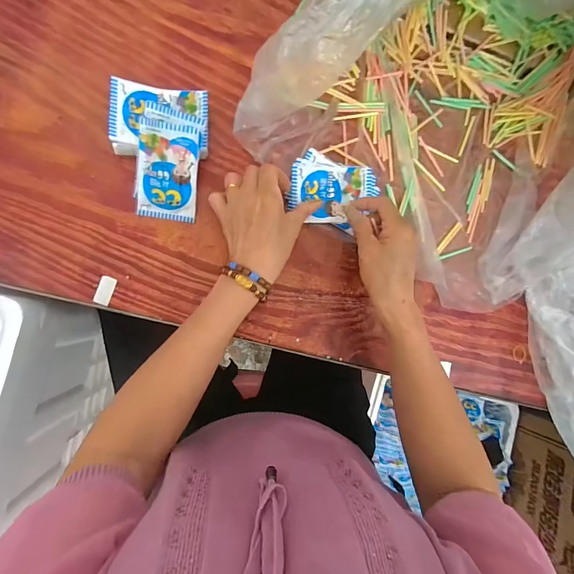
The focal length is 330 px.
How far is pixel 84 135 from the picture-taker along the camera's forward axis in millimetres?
385

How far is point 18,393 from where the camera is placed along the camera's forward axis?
384 mm

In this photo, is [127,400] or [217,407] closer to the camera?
[127,400]

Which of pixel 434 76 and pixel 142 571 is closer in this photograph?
pixel 142 571

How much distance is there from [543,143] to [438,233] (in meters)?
0.218

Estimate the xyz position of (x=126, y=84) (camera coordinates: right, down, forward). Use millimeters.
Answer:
(-177, -224, 366)

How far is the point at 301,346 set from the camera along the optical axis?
1.366 ft

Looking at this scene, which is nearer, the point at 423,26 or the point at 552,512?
the point at 423,26

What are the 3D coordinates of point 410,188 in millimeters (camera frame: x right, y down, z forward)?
(164, -132, 442)

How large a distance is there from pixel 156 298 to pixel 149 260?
0.046 meters

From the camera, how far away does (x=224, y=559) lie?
19.0 centimetres

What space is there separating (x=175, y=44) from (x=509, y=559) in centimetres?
59.6

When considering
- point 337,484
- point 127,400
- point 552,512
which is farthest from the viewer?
point 552,512

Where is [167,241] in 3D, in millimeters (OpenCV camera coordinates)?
(-143, -55, 398)

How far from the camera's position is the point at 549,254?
0.412 metres

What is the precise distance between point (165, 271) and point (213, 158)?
0.497 ft

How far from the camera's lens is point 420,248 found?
0.445 m

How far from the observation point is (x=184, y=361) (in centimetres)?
31.1

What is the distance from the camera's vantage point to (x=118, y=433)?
0.927ft

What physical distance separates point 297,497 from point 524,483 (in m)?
0.921

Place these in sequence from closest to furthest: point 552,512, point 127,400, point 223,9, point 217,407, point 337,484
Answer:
point 337,484 → point 127,400 → point 223,9 → point 217,407 → point 552,512

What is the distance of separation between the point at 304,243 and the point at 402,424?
23.9 cm

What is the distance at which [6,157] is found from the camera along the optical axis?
0.373 metres
